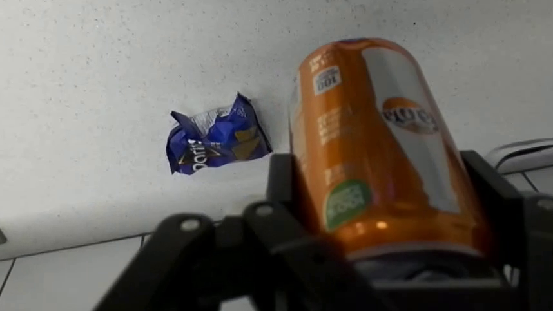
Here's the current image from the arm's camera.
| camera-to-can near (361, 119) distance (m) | 0.14 |
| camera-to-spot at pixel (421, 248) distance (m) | 0.12 |
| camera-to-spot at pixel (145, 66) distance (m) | 0.57 |
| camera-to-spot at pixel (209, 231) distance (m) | 0.12 |
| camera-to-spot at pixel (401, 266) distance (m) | 0.12 |
